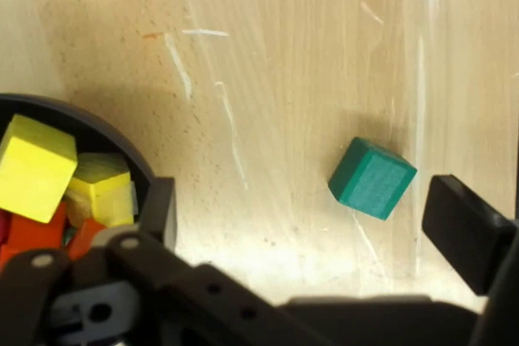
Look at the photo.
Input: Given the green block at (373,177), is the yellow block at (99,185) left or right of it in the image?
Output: left
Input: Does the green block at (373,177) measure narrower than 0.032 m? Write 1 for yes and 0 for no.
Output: 0
